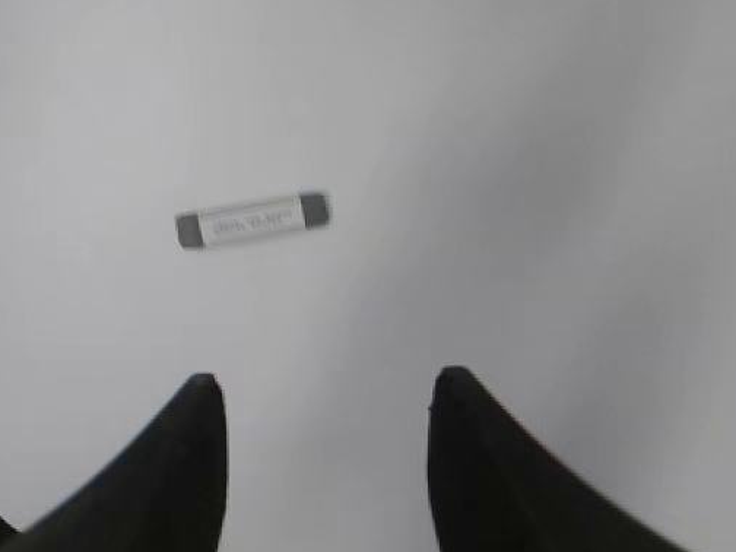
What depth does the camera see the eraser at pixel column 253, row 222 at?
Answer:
11.9in.
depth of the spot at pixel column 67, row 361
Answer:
12.5in.
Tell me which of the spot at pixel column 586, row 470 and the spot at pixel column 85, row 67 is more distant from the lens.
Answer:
The spot at pixel column 586, row 470.
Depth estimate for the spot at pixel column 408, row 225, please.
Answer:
12.6in.
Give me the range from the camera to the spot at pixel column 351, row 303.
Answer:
12.8in.
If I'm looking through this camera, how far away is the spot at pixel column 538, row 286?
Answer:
13.1in.
